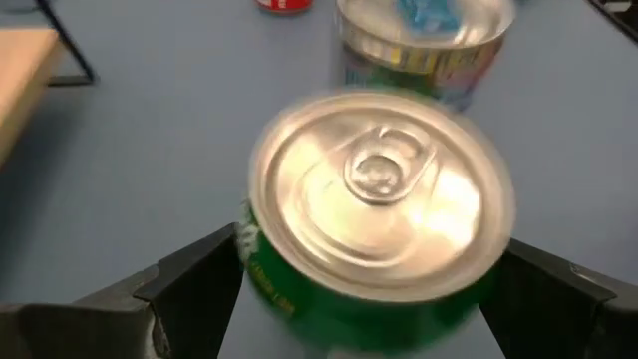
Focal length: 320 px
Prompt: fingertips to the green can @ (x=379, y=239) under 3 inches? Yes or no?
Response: Yes.

